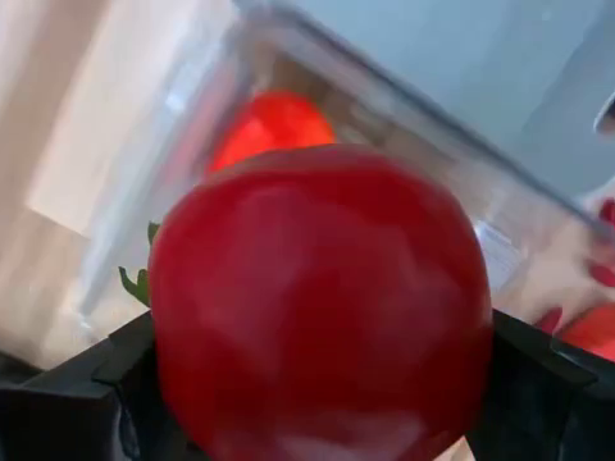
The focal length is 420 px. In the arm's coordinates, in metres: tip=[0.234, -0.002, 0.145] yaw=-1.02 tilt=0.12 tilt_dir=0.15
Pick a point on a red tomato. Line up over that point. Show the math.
Red tomato: pixel (319, 290)
Where the gripper would land: (317, 307)
Offset right in the picture ≈ -0.006 m
Offset up in the picture ≈ 0.021 m
Picture right, in the arm's axes = (cos(yaw), sin(yaw)) = (cos(-1.02), sin(-1.02)) = (0.523, -0.852)
Picture up, in the arm's axes = (-sin(yaw), cos(yaw)) = (0.852, 0.523)
Move = offset right × picture right + offset up × picture up = -0.006 × (0.523, -0.852) + 0.021 × (0.852, 0.523) = (0.015, 0.016) m
Goal = tip + move = (0.234, -0.002) + (0.015, 0.016) = (0.249, 0.014) m
Distance to move = √(0.015² + 0.016²) = 0.022 m
Lined up to begin with (within 0.02 m)? 0.022 ≥ 0.02, so no
